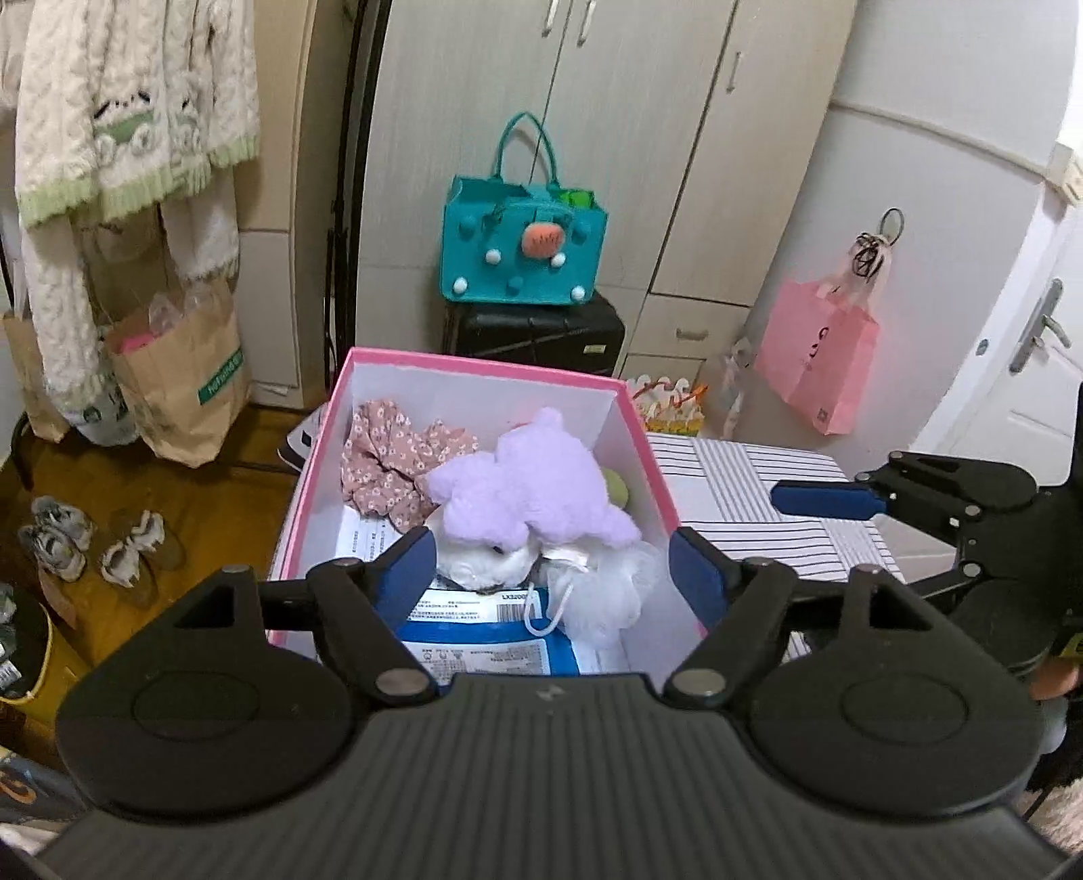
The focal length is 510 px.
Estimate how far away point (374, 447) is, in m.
0.342
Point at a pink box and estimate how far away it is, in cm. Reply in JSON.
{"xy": [487, 399], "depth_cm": 36.9}
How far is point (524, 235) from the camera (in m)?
0.822
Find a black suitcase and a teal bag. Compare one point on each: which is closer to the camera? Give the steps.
Black suitcase: at (566, 337), depth ≈ 97.4 cm
Teal bag: at (516, 242), depth ≈ 86.1 cm
Compare the depths: 86.1 < 97.4
Answer: teal bag
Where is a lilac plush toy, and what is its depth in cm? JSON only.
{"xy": [543, 484], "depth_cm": 27.8}
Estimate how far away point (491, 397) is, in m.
0.368
